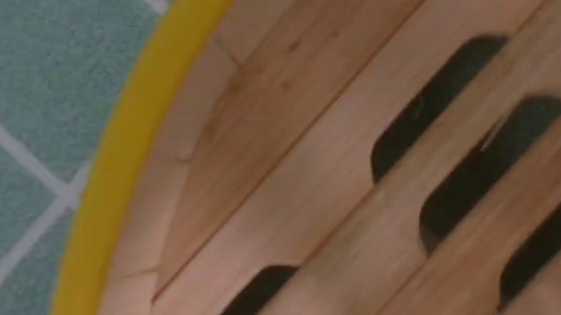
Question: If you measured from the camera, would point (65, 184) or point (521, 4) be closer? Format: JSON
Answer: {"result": "point (521, 4)"}

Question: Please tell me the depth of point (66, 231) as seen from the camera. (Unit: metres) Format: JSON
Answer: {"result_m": 0.185}

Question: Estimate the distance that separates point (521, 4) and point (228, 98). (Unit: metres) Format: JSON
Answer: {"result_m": 0.048}

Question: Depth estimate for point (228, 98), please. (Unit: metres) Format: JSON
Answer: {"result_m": 0.152}

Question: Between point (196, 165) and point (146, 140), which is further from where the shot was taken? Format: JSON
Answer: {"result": "point (196, 165)"}

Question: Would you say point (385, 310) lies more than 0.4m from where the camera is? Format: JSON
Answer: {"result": false}

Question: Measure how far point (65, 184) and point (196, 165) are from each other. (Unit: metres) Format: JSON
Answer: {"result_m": 0.045}

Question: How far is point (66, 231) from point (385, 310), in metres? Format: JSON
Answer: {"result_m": 0.069}

